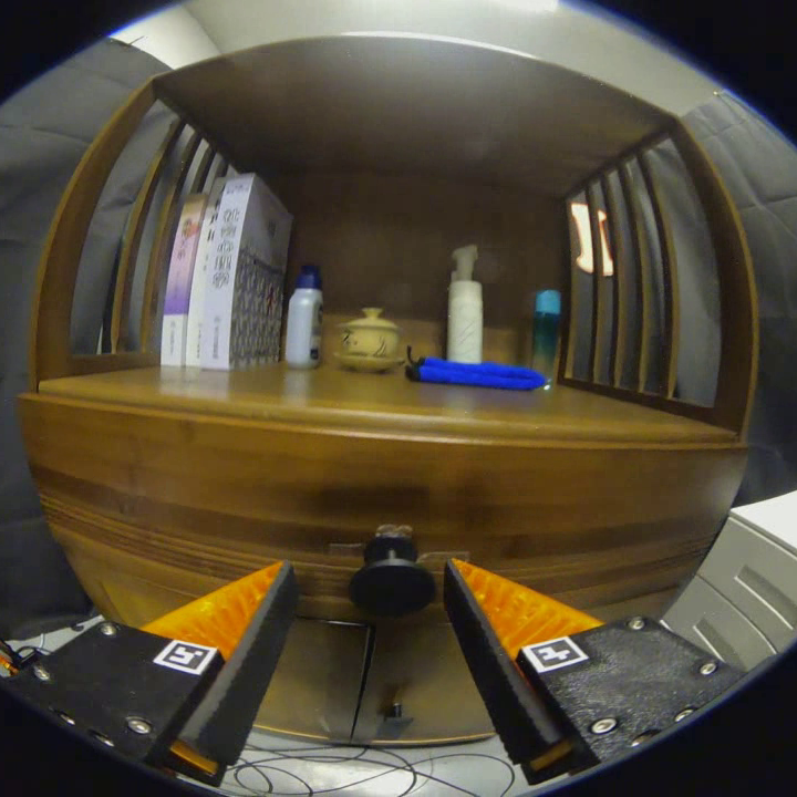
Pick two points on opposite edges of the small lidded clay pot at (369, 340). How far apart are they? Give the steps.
Real span: about 6.8 cm
Edge pixels: (340, 340), (400, 340)
Span in the image = 400 - 340 = 60 px
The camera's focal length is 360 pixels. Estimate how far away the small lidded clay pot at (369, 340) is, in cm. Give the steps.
Distance = focal length * real span / span in the image = 360 * 6.8 / 60 = 40.8 cm
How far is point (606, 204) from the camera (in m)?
0.32
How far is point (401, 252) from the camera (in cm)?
48.3
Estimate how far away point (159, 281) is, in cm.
32.4
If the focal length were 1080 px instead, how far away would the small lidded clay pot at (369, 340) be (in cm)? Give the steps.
Distance = focal length * real span / span in the image = 1080 * 6.8 / 60 = 122.4 cm
